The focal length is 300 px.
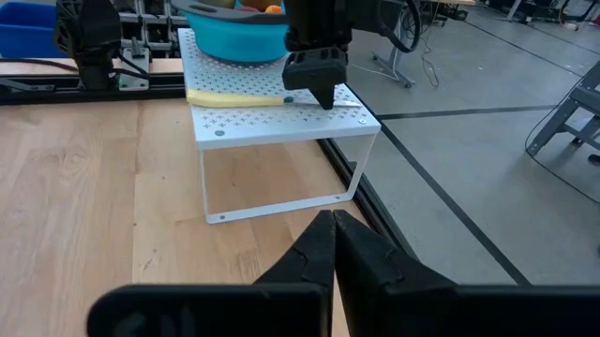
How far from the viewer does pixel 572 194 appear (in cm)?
202.0

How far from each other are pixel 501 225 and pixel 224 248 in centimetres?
182.8

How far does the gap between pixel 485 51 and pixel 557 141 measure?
216.0 centimetres

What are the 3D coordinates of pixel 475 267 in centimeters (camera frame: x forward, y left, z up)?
(146.4, -85.2, -47.2)

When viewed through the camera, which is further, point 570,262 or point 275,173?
point 570,262

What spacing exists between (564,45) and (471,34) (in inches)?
60.69

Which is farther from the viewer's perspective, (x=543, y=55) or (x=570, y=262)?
(x=543, y=55)

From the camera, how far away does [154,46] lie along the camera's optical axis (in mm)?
1848

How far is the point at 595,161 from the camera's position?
237.3cm

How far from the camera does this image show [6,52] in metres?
1.680

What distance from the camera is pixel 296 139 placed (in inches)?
13.44

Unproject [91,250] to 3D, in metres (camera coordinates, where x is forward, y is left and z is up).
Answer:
(0.342, 0.239, -0.091)

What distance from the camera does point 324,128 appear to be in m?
0.349

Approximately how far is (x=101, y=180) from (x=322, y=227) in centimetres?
43.6

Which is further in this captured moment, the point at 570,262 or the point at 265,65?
the point at 570,262

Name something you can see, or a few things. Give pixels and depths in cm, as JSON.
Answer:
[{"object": "pale yellow handle", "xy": [235, 96], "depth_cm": 34.9}]

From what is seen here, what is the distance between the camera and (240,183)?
0.454m

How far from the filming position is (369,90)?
275.1cm
